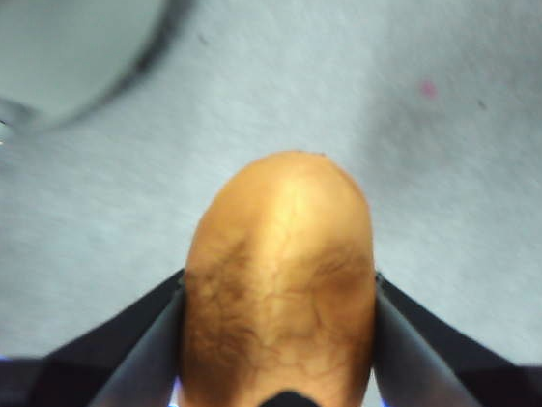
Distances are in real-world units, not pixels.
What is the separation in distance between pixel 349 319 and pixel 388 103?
0.767ft

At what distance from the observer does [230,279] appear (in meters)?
0.095

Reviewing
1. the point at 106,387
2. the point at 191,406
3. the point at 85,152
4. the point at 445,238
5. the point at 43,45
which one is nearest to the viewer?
the point at 106,387

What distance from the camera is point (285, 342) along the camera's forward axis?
3.53 inches

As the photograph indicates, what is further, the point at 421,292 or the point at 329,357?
the point at 421,292

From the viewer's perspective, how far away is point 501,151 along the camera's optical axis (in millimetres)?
292

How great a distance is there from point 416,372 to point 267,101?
24.5 centimetres

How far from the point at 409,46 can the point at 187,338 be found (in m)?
0.265

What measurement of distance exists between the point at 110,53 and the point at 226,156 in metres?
0.098

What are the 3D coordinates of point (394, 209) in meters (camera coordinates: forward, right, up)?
(0.300, 0.086, -0.004)

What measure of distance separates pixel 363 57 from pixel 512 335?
215mm

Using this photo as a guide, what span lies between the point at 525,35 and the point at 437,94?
0.230ft

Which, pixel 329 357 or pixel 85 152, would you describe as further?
pixel 85 152

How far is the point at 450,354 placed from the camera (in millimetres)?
85

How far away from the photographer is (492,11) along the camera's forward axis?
29.2 cm

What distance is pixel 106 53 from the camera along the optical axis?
0.267 metres

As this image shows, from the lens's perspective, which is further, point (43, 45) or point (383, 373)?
point (43, 45)

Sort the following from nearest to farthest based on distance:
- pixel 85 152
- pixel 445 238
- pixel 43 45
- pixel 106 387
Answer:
pixel 106 387 → pixel 43 45 → pixel 445 238 → pixel 85 152

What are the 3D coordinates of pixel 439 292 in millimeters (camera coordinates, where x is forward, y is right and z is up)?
(297, 115, -61)

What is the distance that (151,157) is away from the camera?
31.8 cm

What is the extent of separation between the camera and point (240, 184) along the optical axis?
0.349ft

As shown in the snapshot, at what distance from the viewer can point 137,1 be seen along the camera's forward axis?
264mm

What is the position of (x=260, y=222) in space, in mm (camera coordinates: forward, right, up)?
(95, -2, -4)
